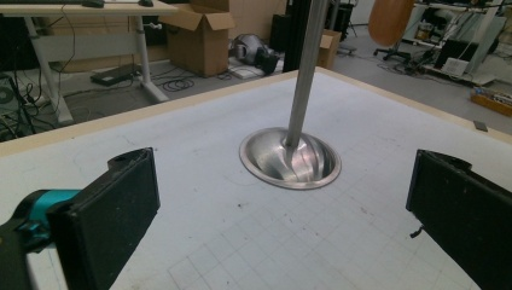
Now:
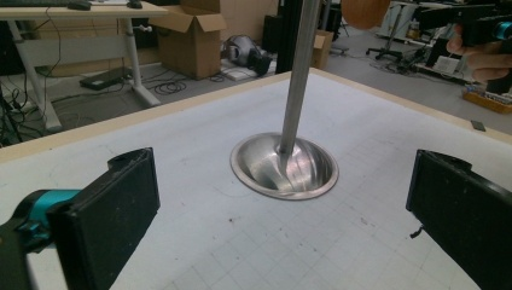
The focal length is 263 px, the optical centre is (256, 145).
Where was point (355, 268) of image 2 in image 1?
[354, 251]
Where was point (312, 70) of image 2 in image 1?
[318, 69]
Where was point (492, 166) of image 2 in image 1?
[490, 164]
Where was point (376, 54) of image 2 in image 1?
[383, 55]
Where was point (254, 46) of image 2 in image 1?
[261, 45]
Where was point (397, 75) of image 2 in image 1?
[405, 76]
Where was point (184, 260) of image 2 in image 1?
[197, 238]
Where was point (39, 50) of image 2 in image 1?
[53, 45]
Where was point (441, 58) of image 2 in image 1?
[450, 60]
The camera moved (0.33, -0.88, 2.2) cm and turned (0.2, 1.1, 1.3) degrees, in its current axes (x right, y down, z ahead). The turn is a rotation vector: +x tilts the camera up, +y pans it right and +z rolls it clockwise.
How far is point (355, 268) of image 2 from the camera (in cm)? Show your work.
Same point in image 1: (354, 251)
Lens distortion: small
Without the rotation = (354, 251) rotated by (-0.2, -1.1, -1.3) degrees = (351, 249)
Shift in y = 249 − 268 = -19 px
Pixels from centre = 249 − 145 = 104 px
Depth = (focal length × move down − pixels from centre × move ahead) ÷ shift = (263 × (-0.88) − 104 × 2.2) ÷ (-19) = (-231.44 − 228.8) ÷ (-19) = -460.24 ÷ (-19) = 24.2 cm
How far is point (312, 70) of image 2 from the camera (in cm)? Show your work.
Same point in image 1: (318, 69)
Lens distortion: small
Without the rotation = (318, 69) rotated by (-0.2, -1.1, -1.3) degrees = (311, 69)
Shift in x = 311 − 312 = -1 px, too small to triangulate
Depth by eye ≈ 77.8 cm
